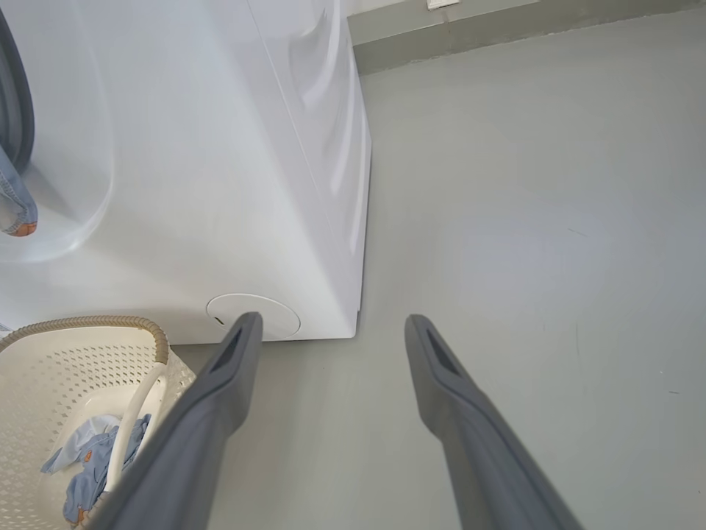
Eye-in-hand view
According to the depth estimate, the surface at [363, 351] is 41.7 centimeters from the camera.
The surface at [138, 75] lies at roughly 18.2 centimeters from the camera.
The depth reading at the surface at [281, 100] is 22.9 centimeters.
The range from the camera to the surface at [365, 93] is 76.7 centimeters.
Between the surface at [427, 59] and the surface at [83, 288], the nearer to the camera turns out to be the surface at [83, 288].
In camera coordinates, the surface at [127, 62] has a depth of 17.6 centimeters.
